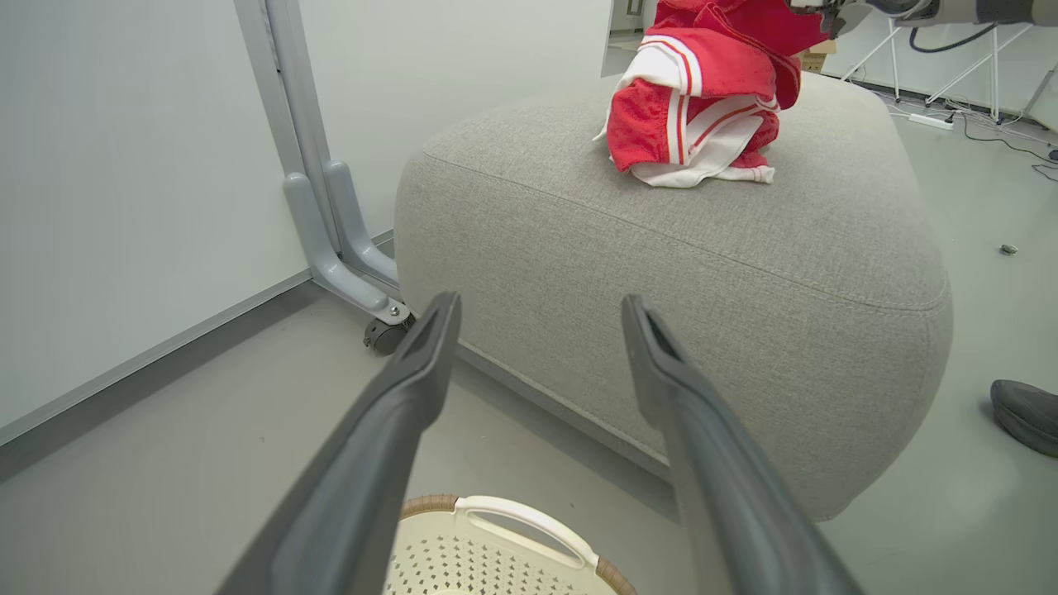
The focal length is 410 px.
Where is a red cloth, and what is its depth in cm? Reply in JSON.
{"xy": [736, 40], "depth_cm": 33.9}
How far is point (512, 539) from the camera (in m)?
0.32
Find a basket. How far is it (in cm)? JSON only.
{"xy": [457, 556], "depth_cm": 35.2}
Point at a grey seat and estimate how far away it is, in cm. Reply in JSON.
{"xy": [788, 269], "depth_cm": 29.6}
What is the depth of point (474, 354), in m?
0.52
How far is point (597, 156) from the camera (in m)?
0.39
